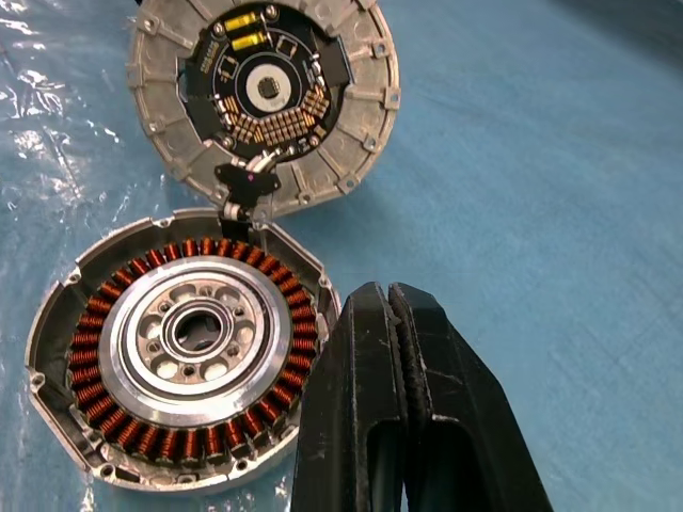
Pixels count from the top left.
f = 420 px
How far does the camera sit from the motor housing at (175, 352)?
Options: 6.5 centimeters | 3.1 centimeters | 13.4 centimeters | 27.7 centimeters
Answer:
13.4 centimeters
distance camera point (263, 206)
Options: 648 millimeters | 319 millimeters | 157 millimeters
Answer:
157 millimeters
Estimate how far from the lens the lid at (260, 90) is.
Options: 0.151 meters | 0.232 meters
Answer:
0.151 meters
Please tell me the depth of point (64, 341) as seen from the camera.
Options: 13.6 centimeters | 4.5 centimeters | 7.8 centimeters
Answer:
13.6 centimeters
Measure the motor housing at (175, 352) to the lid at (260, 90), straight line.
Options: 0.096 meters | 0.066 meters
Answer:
0.096 meters
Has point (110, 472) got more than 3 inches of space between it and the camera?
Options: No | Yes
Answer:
Yes
